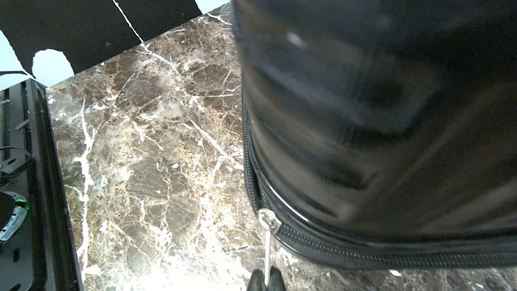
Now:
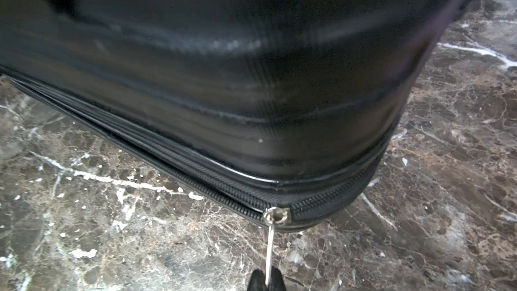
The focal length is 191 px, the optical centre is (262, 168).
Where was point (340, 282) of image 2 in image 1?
out of view
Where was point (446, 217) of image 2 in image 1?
out of view
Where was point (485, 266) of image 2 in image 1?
out of view
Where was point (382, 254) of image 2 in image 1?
out of view
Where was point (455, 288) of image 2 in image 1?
out of view
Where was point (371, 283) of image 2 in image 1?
out of view
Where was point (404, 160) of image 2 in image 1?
out of view
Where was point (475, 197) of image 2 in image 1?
out of view
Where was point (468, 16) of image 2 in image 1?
out of view
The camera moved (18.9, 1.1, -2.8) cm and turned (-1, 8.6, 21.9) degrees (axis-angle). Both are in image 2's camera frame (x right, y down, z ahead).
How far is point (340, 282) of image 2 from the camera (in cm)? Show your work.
Same point in image 1: out of view, so can't triangulate
Depth by eye ≈ 16.7 cm
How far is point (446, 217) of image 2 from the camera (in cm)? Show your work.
Same point in image 1: out of view, so can't triangulate
Depth by eye ≈ 17.6 cm
